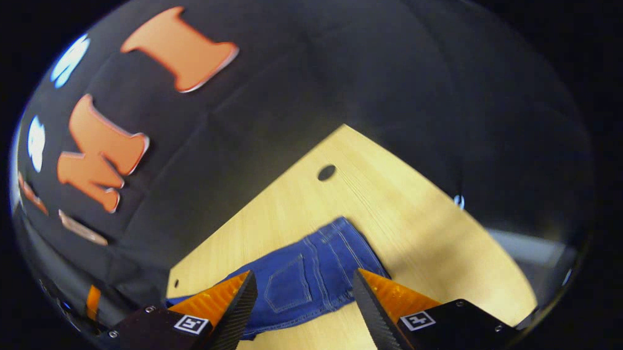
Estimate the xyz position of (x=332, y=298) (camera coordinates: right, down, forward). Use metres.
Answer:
(0.036, 0.212, 0.245)

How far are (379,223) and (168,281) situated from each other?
100.7 centimetres

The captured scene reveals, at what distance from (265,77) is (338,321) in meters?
0.584

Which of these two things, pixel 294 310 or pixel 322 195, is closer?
pixel 294 310

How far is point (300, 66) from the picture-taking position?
0.445 m

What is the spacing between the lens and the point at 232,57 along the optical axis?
340 mm

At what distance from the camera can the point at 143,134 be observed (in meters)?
0.341

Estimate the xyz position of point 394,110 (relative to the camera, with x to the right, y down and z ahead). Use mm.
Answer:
(209, -187, 446)

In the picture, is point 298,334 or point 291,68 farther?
point 291,68

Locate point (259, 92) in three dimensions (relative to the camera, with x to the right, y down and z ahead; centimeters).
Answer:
(-12.4, -23.7, 44.1)

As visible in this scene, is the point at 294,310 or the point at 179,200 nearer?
the point at 294,310

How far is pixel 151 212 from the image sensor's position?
0.466 meters

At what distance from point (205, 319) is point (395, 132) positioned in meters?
0.554

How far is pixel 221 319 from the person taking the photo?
0.215 feet

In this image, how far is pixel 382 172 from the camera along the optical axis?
1.233 ft

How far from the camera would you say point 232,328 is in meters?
0.070

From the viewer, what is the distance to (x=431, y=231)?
0.237 meters

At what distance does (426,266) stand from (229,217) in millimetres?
590

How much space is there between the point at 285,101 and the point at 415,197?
0.397m

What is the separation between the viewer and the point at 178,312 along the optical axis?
5.6cm

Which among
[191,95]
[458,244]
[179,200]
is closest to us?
[458,244]

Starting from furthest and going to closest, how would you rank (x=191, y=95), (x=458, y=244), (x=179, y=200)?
(x=179, y=200), (x=191, y=95), (x=458, y=244)

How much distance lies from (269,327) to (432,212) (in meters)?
0.357
